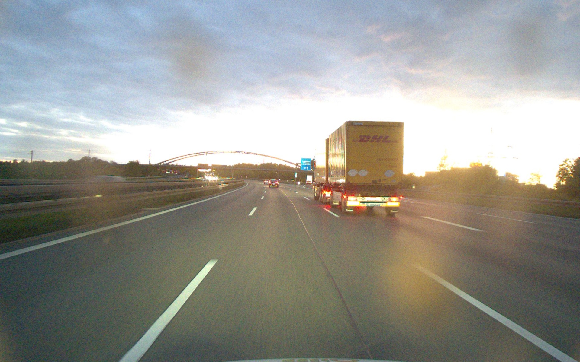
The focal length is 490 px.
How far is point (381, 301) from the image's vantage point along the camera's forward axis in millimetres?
6132

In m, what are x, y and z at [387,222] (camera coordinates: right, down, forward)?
(3.30, 1.52, 17.44)

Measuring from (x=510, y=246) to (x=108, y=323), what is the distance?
370 inches

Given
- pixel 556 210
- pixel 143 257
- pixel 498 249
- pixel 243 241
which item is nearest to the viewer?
pixel 143 257

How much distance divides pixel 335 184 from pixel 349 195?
607 centimetres

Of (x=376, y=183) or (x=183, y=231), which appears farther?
(x=376, y=183)

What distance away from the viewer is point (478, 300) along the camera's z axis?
244 inches

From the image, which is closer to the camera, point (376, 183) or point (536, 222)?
point (536, 222)

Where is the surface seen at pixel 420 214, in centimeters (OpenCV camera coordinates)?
(562, 154, 2180)

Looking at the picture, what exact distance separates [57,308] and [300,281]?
3.24 metres

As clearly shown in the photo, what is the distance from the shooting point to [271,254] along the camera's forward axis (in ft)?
32.1

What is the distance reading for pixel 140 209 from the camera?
2096 cm

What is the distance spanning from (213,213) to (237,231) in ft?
23.3

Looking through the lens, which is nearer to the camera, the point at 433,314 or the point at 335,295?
the point at 433,314

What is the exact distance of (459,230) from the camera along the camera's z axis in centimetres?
1468

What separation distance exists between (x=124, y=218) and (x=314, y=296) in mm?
12754

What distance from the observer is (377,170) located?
66.1 ft

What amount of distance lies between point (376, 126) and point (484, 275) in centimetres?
1283

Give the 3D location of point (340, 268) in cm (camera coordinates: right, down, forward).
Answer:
(78, 147, 830)

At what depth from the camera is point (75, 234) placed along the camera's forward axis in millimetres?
12538

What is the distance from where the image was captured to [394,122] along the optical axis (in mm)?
20144

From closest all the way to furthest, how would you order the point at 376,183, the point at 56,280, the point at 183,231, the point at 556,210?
the point at 56,280, the point at 183,231, the point at 376,183, the point at 556,210

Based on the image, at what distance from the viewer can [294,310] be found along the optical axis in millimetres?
5780
